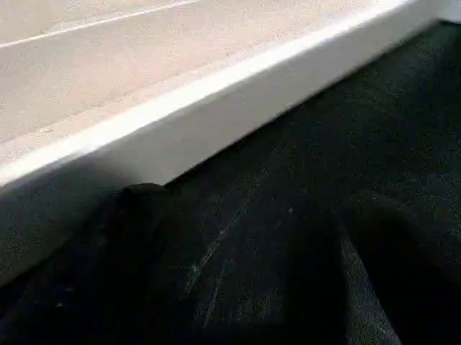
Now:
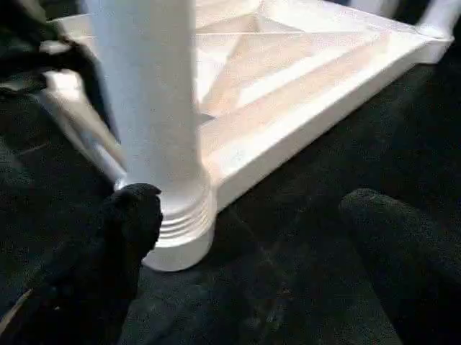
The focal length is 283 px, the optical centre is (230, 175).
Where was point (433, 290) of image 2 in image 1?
on the gripper
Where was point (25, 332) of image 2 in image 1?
on the gripper
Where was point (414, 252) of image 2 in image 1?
on the gripper
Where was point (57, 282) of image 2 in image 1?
on the gripper
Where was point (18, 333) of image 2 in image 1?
on the gripper
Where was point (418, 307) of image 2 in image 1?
on the gripper
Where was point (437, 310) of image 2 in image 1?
on the gripper
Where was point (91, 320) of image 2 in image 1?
on the gripper
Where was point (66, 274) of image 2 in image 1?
on the gripper
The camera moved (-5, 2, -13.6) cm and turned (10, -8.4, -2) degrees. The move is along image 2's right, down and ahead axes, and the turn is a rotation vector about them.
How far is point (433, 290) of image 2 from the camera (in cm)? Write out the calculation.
Same point in image 1: it moves with the camera, so can't triangulate
Estimated depth ≈ 6.0 cm
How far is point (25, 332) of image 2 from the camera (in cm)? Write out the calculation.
Same point in image 1: it moves with the camera, so can't triangulate
Estimated depth ≈ 4.5 cm
